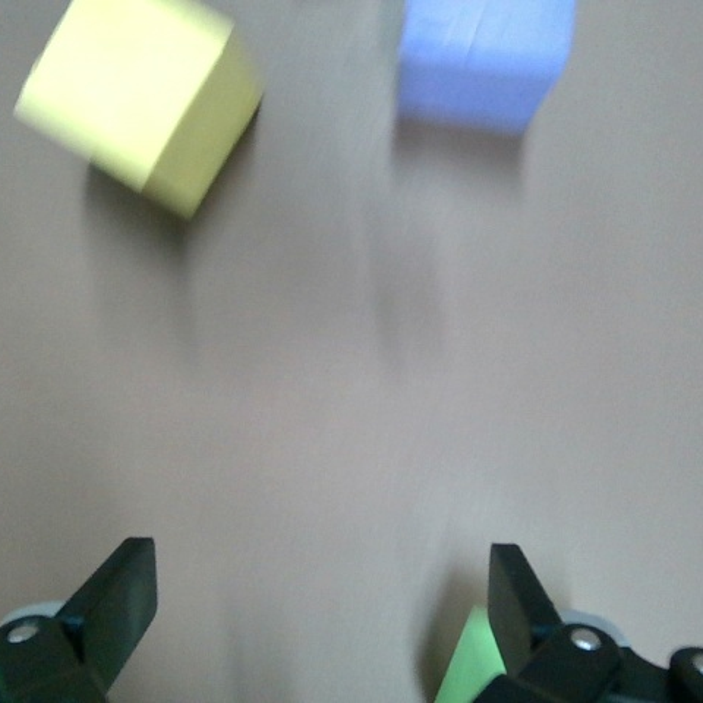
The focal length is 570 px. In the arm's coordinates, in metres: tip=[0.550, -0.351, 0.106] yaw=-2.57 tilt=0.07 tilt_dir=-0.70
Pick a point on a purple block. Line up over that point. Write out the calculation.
Purple block: pixel (486, 60)
Spot straight below the gripper: (343, 480)
Offset right in the picture ≈ 0.060 m
Offset up in the picture ≈ 0.172 m
Picture right, in the arm's axes = (cos(yaw), sin(yaw)) = (cos(-2.57), sin(-2.57)) = (-0.841, -0.541)
Picture up, in the arm's axes = (-sin(yaw), cos(yaw)) = (0.541, -0.841)
Move = offset right * picture right + offset up * picture up = 0.060 * (-0.841, -0.541) + 0.172 * (0.541, -0.841) = (0.043, -0.177) m
Goal = tip + move = (0.550, -0.351) + (0.043, -0.177) = (0.593, -0.528) m
Distance to move = sqrt(0.043^2 + (-0.177)^2) = 0.182 m
Lined up before the move (within 0.02 m)? 0.182 >= 0.02, so no
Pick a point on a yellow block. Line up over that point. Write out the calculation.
Yellow block: pixel (136, 103)
Spot straight below the gripper: (343, 480)
Offset right in the picture ≈ -0.073 m
Offset up in the picture ≈ 0.159 m
Picture right, in the arm's axes = (cos(yaw), sin(yaw)) = (cos(-2.57), sin(-2.57)) = (-0.841, -0.541)
Picture up, in the arm's axes = (-sin(yaw), cos(yaw)) = (0.541, -0.841)
Move = offset right * picture right + offset up * picture up = -0.073 * (-0.841, -0.541) + 0.159 * (0.541, -0.841) = (0.147, -0.094) m
Goal = tip + move = (0.550, -0.351) + (0.147, -0.094) = (0.697, -0.445) m
Distance to move = sqrt(0.147^2 + (-0.094)^2) = 0.174 m
Lined up before the move (within 0.02 m)? 0.174 >= 0.02, so no
